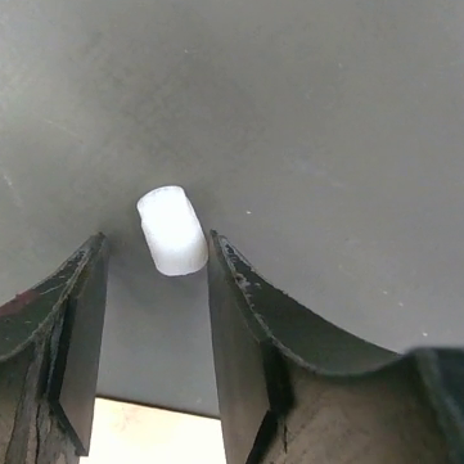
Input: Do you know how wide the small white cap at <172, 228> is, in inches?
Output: 0.6 inches.
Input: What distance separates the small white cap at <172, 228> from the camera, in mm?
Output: 141 millimeters.
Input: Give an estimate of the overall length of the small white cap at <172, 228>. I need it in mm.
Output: 26 millimeters.
